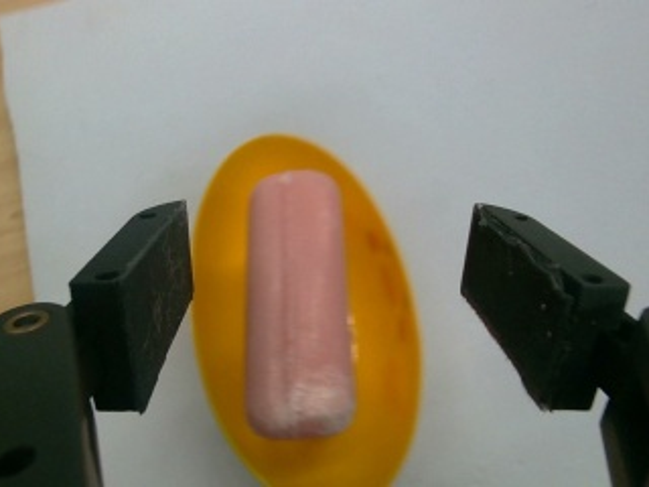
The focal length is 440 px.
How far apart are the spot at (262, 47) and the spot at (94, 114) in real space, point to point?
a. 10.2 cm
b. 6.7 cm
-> a.
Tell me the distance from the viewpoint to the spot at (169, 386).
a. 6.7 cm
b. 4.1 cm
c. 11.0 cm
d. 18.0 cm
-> d.
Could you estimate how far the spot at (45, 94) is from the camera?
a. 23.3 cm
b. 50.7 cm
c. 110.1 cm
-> a.
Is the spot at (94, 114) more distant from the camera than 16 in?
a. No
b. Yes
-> a.
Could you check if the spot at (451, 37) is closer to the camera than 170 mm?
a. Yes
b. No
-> b.
